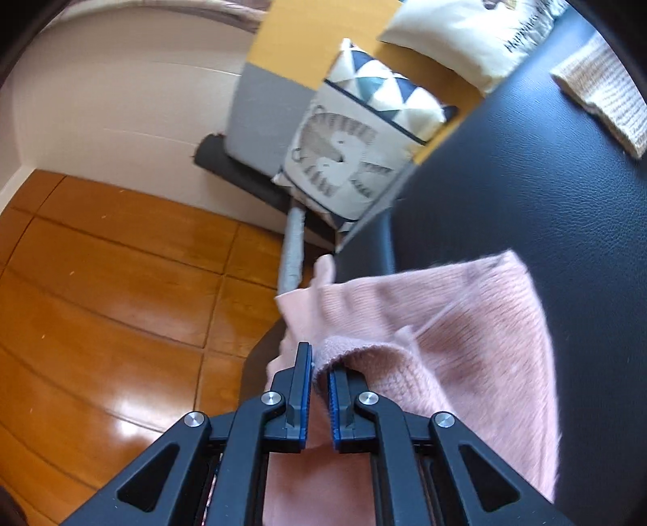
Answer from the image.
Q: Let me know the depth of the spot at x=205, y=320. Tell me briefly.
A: From where the picture was taken, the spot at x=205, y=320 is about 102.9 centimeters away.
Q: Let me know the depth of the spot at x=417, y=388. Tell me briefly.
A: From where the picture was taken, the spot at x=417, y=388 is about 9.9 centimeters away.
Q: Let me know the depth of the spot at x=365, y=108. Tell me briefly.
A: From where the picture was taken, the spot at x=365, y=108 is about 47.1 centimeters away.
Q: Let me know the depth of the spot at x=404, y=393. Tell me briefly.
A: From where the picture was taken, the spot at x=404, y=393 is about 10.0 centimeters away.
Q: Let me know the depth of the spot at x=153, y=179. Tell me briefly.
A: From where the picture was taken, the spot at x=153, y=179 is about 97.5 centimeters away.
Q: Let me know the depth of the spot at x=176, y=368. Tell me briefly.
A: From where the picture was taken, the spot at x=176, y=368 is about 84.7 centimeters away.
